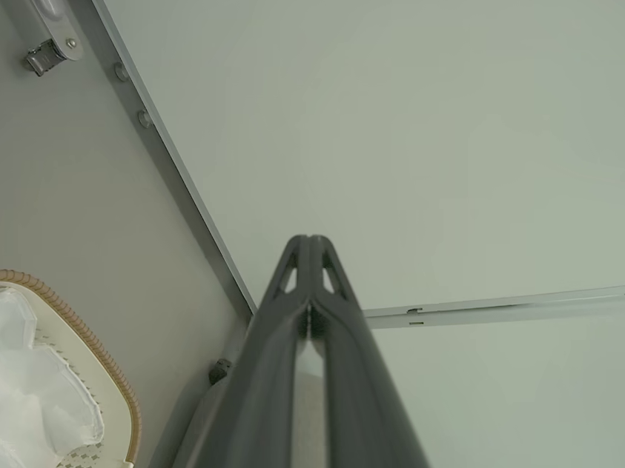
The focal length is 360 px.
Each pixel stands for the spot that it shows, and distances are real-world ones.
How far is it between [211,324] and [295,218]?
0.355 metres

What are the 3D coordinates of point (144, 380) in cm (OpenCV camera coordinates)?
(-30.7, 26.9, 65.1)

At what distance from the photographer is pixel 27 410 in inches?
15.99

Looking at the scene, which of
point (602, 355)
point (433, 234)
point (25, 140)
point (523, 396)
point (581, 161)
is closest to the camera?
point (25, 140)

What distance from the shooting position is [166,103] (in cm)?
64.5

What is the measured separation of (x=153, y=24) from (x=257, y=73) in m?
0.186

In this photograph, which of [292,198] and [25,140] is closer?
[25,140]

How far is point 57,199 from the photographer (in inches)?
20.68

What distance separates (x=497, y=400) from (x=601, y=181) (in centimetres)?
72.6

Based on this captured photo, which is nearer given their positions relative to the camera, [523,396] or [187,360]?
[187,360]

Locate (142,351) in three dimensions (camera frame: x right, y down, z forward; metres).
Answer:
(-0.313, 0.217, 0.656)

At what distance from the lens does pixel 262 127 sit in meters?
0.651

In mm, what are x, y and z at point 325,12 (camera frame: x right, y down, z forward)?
(20, -332, 530)

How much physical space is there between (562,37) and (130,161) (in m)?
0.743

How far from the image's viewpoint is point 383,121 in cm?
62.0

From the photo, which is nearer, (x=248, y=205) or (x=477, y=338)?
(x=248, y=205)

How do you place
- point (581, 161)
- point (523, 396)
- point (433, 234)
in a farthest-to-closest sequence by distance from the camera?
point (523, 396)
point (433, 234)
point (581, 161)

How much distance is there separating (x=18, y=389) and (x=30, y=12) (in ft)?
1.769

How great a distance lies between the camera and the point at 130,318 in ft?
2.090

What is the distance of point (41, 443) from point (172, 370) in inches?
12.32

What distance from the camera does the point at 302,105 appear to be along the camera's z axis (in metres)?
0.619

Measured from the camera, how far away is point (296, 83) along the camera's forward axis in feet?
1.957

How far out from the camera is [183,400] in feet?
2.444
